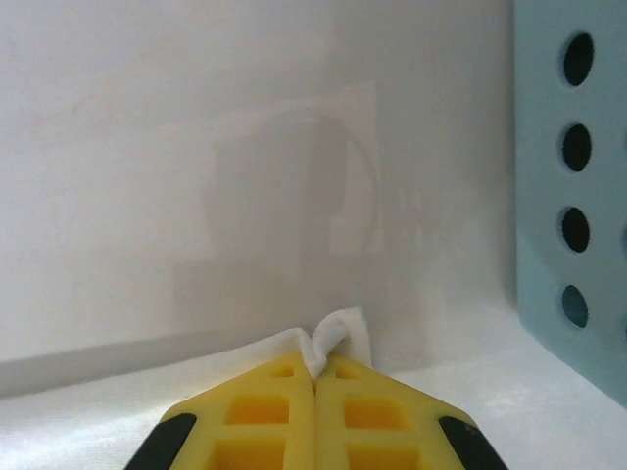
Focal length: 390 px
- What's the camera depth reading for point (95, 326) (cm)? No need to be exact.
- roughly 9 centimetres
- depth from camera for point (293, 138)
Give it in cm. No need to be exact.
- roughly 9 centimetres
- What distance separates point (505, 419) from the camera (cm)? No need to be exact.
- roughly 10 centimetres
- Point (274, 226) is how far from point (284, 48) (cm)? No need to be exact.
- roughly 4 centimetres
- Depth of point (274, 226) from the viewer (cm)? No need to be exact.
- roughly 9 centimetres
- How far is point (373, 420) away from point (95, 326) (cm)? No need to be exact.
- roughly 7 centimetres
